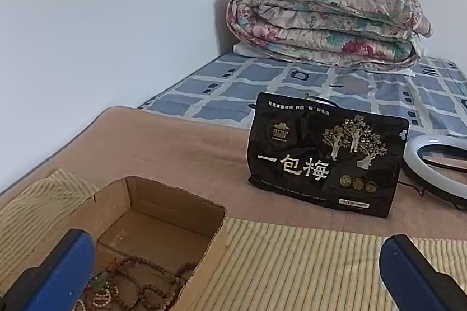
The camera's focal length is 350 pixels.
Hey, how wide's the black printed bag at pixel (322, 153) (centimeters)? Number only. 15.0
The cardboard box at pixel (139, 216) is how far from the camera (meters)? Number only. 0.471
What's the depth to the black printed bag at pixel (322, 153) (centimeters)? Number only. 50.0
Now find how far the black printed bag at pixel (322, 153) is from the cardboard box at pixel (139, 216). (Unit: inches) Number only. 11.1
